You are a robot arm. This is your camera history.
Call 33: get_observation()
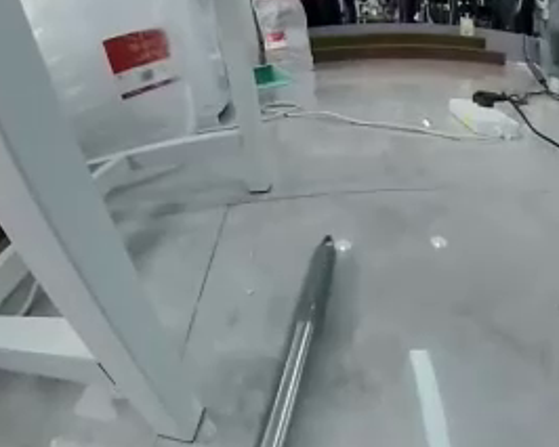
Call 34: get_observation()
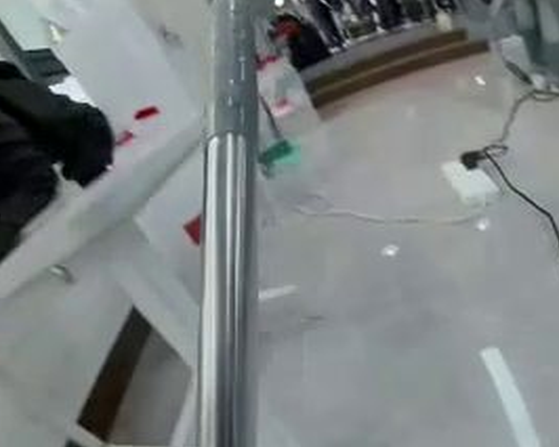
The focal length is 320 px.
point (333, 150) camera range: 58.6 in
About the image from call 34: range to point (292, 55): 127.8 in
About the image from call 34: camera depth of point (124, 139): 27.8 in
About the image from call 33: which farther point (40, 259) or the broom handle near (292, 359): the broom handle near (292, 359)
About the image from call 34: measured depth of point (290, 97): 80.0 in
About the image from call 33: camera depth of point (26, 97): 3.2 in
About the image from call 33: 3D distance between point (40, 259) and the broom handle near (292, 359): 5.8 in
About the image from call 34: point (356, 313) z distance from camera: 22.6 in
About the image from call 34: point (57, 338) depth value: 21.1 in
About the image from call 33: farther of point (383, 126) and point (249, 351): point (383, 126)
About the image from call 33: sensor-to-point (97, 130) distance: 19.7 in
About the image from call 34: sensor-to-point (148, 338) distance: 30.9 in
